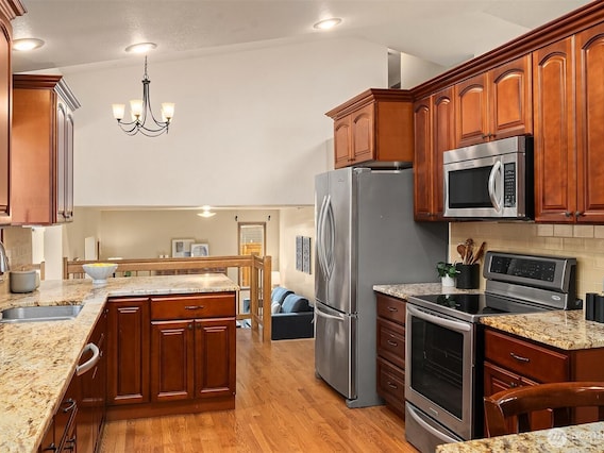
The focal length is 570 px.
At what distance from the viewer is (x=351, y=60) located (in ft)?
21.7

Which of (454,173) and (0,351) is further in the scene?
(454,173)

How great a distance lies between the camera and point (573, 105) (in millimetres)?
2687

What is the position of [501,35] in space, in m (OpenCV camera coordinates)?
(1.68, -1.61, 4.81)

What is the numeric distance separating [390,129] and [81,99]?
11.6ft

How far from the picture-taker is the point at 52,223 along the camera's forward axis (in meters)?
3.66

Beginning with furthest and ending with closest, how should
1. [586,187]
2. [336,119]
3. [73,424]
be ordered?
1. [336,119]
2. [586,187]
3. [73,424]

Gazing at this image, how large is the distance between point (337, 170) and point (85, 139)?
3095 millimetres

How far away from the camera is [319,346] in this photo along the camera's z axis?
4722 millimetres

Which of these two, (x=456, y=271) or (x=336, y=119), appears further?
(x=336, y=119)

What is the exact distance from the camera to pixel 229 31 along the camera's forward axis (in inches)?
125

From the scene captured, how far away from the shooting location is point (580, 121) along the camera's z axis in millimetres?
2653

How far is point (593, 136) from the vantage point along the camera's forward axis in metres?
2.58

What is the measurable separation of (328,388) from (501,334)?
7.10ft

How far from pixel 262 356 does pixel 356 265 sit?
1.95 meters

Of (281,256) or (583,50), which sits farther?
(281,256)

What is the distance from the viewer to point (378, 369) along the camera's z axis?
4.13m

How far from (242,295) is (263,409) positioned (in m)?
8.57

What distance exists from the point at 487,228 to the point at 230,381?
6.87 ft

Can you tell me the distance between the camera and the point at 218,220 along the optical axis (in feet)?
40.2

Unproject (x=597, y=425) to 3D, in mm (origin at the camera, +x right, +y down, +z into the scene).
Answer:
(681, 460, 1316)

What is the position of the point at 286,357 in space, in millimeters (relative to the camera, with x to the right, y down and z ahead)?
(-150, 1276, 5551)

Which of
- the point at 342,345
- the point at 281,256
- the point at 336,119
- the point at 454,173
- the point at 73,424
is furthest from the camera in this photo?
the point at 281,256
